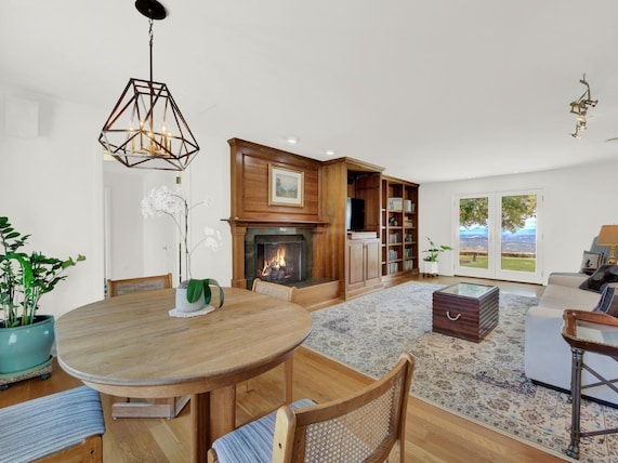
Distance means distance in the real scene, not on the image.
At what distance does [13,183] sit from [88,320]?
1.92m

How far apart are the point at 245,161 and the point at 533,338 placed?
136 inches

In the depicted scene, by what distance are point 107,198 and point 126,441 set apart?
402cm

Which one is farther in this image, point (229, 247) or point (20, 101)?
point (229, 247)

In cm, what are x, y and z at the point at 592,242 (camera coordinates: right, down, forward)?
(491, 20, 470)

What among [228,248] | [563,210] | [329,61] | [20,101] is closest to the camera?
[329,61]

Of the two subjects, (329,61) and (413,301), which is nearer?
(329,61)

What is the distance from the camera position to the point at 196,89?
2.26 m

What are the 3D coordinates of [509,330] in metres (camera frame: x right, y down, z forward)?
(2.31, 1.14, 3.14)

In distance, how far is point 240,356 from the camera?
3.28 feet

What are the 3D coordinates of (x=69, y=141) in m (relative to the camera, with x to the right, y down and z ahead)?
(-2.21, -0.84, 2.57)

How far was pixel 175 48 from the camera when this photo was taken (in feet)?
5.72

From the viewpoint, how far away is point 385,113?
2714 mm

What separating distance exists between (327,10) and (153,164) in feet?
4.43

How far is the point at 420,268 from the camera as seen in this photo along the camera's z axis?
7.19 metres

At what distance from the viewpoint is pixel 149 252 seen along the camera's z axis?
4.55 m

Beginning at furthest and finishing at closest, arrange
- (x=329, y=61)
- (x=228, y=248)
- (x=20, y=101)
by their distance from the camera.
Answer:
(x=228, y=248) → (x=20, y=101) → (x=329, y=61)

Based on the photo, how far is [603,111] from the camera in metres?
2.65

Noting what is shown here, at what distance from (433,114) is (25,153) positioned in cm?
372

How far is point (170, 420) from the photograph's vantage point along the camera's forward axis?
173cm

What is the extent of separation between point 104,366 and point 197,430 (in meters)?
0.55

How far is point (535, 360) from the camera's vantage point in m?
2.04

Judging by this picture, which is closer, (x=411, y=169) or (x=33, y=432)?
(x=33, y=432)
